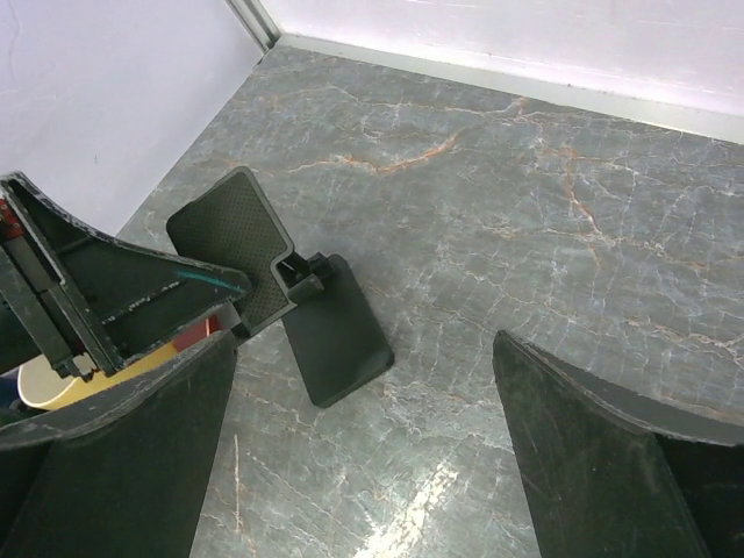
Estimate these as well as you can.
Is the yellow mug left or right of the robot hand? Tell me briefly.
Left.
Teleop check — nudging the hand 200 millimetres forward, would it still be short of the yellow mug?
Nope
